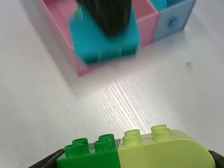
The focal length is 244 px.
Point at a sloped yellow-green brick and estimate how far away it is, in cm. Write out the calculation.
Position in the image: (159, 160)
Edge pixels: (120, 161), (202, 146)
Size in the image = sqrt((202 - 120)**2 + (161 - 146)**2) = 83 px
Physical size ~ 4.1 cm
Distance from the camera = focal length * physical size / size in the image = 244 * 4.1 / 83 = 12.1 cm
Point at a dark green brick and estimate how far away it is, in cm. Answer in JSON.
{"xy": [89, 166], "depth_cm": 12.0}
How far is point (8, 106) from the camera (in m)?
0.37
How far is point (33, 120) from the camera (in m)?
0.37
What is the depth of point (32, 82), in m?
0.39
